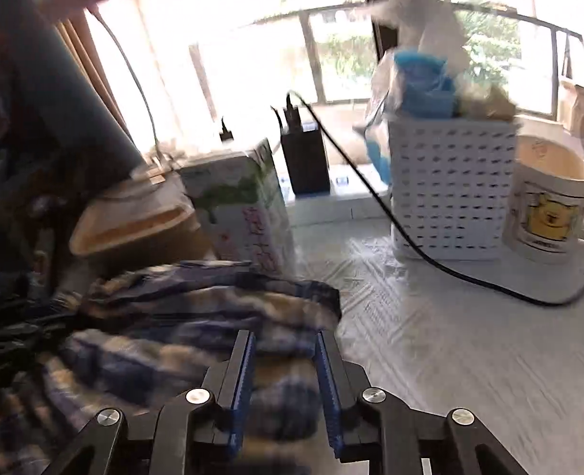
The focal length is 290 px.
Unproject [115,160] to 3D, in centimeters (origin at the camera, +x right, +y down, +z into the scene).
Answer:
(-22.9, -10.6, 32.4)

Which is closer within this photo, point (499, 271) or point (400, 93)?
point (400, 93)

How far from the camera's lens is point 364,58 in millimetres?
1397

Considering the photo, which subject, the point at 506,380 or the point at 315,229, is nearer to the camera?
the point at 506,380

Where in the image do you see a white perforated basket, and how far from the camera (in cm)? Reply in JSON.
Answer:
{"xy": [448, 186], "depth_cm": 17.9}

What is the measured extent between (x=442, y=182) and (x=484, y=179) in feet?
0.10

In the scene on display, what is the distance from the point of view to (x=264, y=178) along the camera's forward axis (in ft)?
0.68

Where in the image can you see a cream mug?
(551, 202)

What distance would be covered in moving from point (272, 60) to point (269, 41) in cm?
13.0

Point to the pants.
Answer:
[173,321]

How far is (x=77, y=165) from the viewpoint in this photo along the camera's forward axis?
297 millimetres

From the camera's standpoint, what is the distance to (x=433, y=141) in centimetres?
16.3

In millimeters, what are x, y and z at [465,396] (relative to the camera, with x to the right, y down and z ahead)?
(100, 87, 125)

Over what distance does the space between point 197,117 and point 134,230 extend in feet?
6.14

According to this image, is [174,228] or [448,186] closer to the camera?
[448,186]

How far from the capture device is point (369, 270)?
0.22 m

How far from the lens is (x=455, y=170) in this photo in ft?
0.56

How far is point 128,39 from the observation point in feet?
4.37

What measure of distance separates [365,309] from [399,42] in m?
0.23

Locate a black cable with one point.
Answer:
(451,271)

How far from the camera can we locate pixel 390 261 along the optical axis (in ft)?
0.73
